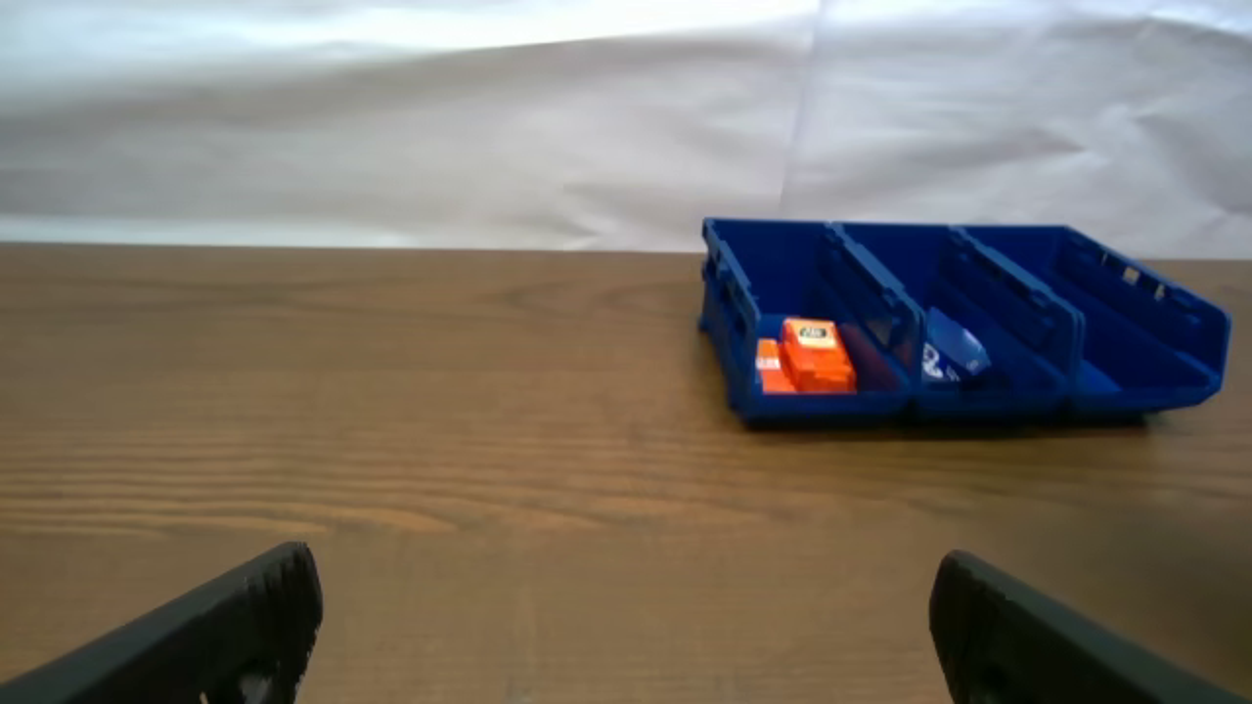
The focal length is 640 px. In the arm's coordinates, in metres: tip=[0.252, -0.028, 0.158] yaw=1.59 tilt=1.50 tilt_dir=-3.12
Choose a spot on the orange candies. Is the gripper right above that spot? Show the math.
Orange candies: at (808, 356)
Spot straight below the gripper: below the image
Gap right in the image ≈ 0.115 m
Gap up in the image ≈ 0.293 m
Image right, in the arm's axes = (cos(yaw), sin(yaw)) = (cos(1.59), sin(1.59)) = (-0.019, 1.000)
Image up, in the arm's axes = (-sin(yaw), cos(yaw)) = (-1.000, -0.019)
Move = gap right × image right + gap up × image up = 0.115 × (-0.019, 1.000) + 0.293 × (-1.000, -0.019) = (-0.295, 0.109) m
New position = tip + move = (0.252, -0.028) + (-0.295, 0.109) = (-0.043, 0.081) m
Distance to move = √((-0.295)² + 0.109²) = 0.314 m
Lined up (within 0.02 m)? 0.314 ≥ 0.02, so no
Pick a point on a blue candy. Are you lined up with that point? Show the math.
Blue candy: at (953, 356)
Spot straight below the gripper: below the image
Gap right in the image ≈ 0.213 m
Gap up in the image ≈ 0.307 m
Image right, in the arm's axes = (cos(yaw), sin(yaw)) = (cos(1.59), sin(1.59)) = (-0.019, 1.000)
Image up, in the arm's axes = (-sin(yaw), cos(yaw)) = (-1.000, -0.019)
Move = gap right × image right + gap up × image up = 0.213 × (-0.019, 1.000) + 0.307 × (-1.000, -0.019) = (-0.311, 0.207) m
New position = tip + move = (0.252, -0.028) + (-0.311, 0.207) = (-0.059, 0.179) m
Distance to move = √((-0.311)² + 0.207²) = 0.374 m
Lined up (within 0.02 m)? 0.374 ≥ 0.02, so no
